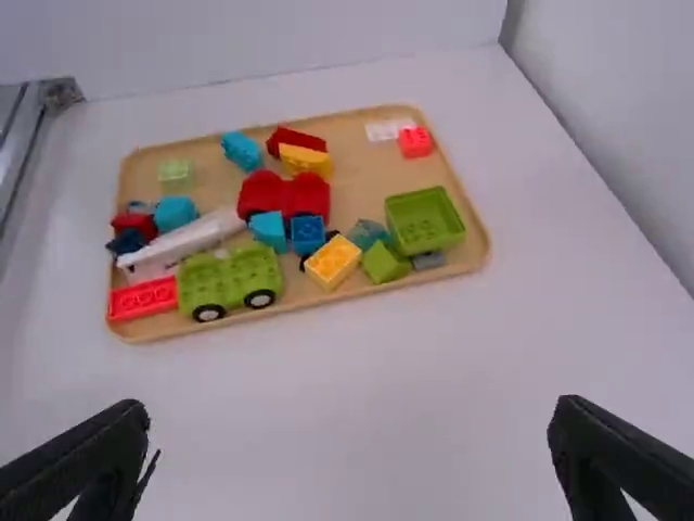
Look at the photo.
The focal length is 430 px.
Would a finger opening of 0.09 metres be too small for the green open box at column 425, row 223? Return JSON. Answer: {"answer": false}
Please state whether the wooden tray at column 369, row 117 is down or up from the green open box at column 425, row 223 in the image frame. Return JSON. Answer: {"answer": "up"}
